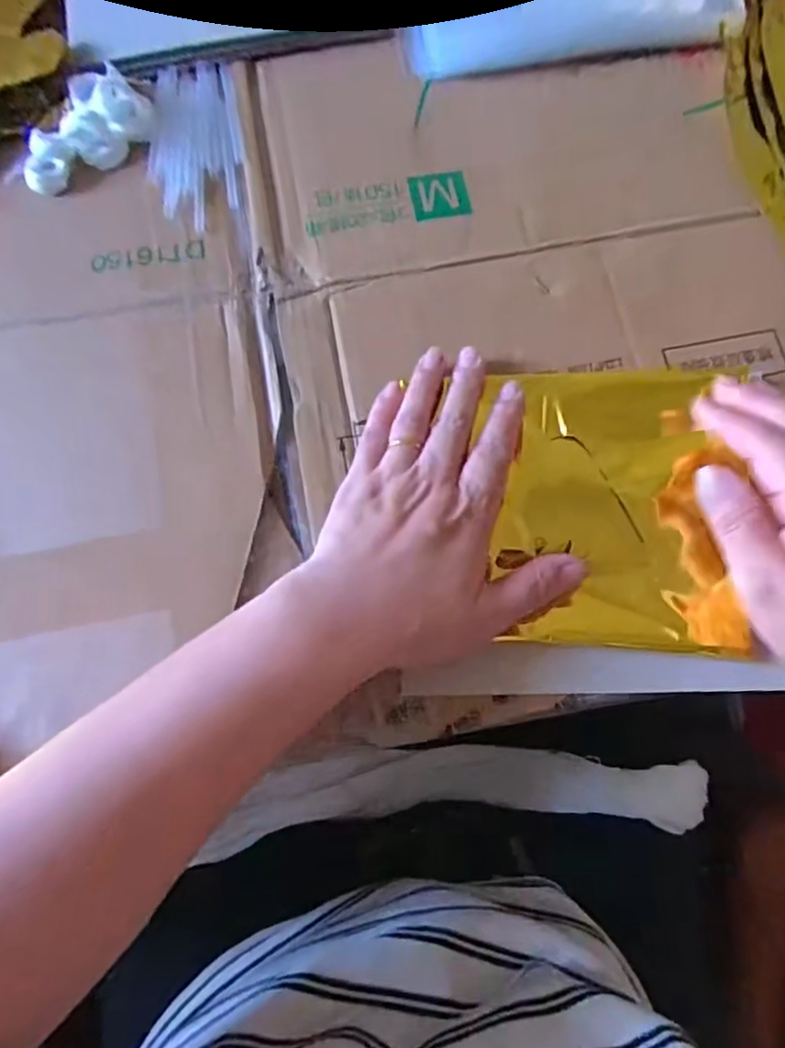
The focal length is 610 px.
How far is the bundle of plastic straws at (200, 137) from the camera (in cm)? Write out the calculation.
Edge pixels: (198, 65), (198, 230)
True size ≈ 10.1 cm
Size in pixels = 230 − 65 = 165 px
Depth = focal length × true size ÷ size in pixels = 610 × 10.1 ÷ 165 = 37.3 cm
